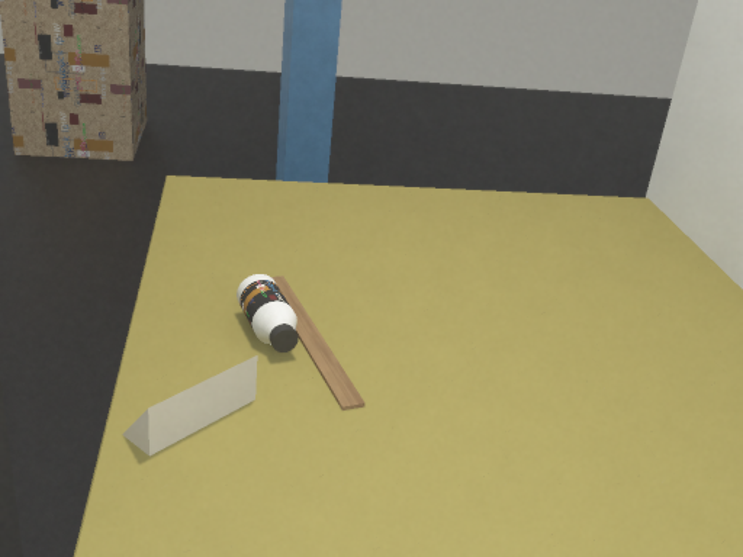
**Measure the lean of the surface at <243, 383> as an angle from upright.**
0 deg

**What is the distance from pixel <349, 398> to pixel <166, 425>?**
0.197 m

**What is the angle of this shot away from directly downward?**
62 deg

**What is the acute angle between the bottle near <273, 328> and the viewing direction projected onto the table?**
26 deg

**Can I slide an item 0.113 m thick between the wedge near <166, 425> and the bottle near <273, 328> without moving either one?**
no

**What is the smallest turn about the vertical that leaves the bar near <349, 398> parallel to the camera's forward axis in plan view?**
25 deg

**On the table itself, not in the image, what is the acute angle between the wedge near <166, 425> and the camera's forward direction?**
38 deg

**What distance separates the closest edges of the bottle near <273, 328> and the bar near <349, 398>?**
0.011 m

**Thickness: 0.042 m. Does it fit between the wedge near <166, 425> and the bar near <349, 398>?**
yes

